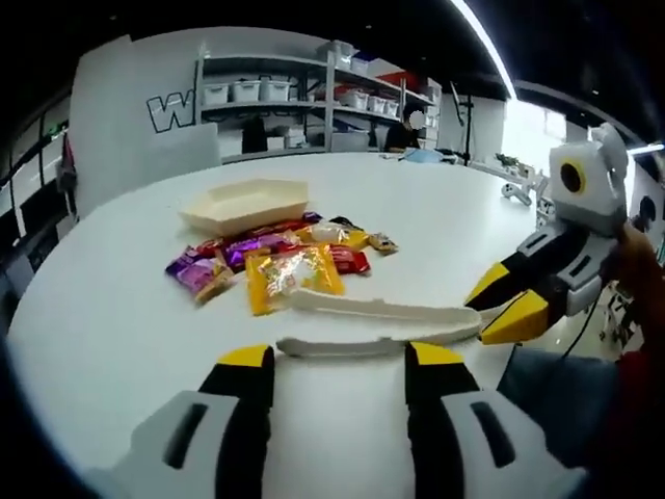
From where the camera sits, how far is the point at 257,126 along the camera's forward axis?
2101 mm

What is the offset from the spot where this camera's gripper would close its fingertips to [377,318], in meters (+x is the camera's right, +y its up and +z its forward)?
(0.032, 0.001, 0.027)

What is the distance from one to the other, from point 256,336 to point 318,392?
58mm

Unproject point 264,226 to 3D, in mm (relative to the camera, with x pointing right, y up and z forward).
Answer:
(-85, 28, 249)

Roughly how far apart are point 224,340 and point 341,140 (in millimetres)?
2654

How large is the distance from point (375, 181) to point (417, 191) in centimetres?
11.9

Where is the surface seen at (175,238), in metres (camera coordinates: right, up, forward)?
(-0.233, 0.017, 0.254)

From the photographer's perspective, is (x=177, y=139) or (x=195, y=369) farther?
(x=177, y=139)

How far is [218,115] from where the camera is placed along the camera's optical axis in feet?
6.196

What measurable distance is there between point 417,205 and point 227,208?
347mm

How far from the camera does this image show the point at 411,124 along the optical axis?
189.8 centimetres

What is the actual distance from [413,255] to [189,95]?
9.069ft

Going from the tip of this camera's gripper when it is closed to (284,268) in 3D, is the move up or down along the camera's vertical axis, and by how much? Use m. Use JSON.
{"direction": "up", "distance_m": 0.036}

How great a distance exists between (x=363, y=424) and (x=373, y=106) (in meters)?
3.273

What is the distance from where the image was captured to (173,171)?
0.813m

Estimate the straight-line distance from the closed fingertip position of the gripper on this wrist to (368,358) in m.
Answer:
0.028

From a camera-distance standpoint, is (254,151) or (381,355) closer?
(381,355)

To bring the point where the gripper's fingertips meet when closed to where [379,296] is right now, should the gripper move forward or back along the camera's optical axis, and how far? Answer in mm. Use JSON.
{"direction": "forward", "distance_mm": 49}

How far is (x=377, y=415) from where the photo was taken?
0.292 feet

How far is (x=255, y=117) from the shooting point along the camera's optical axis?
2093mm

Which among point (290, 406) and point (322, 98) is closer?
point (290, 406)

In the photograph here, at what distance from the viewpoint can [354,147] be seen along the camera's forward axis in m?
2.481

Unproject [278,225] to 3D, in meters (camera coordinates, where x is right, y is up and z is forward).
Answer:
(-0.068, 0.029, 0.251)

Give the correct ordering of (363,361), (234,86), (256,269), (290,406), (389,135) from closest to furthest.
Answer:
(290,406) → (363,361) → (256,269) → (234,86) → (389,135)

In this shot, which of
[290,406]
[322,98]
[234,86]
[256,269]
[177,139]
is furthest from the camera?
[322,98]

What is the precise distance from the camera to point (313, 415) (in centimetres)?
8.9

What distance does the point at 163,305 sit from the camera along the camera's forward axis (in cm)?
14.4
